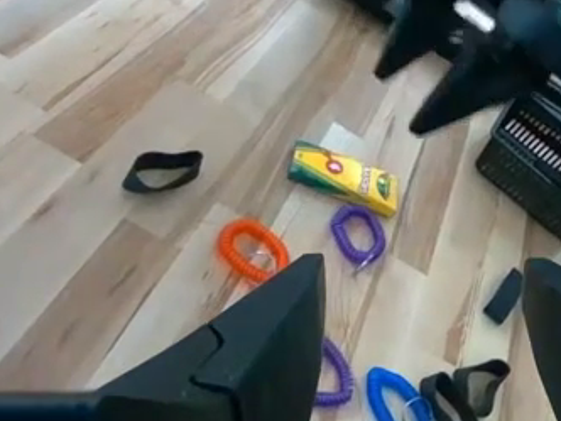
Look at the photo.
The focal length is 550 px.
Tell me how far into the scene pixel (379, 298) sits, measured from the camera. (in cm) 42.2 centimeters
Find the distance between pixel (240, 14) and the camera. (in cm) 54.9 centimeters
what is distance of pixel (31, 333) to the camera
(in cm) 33.5 centimeters
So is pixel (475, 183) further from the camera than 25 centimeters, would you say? yes
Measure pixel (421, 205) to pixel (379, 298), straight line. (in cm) 11.4 centimeters
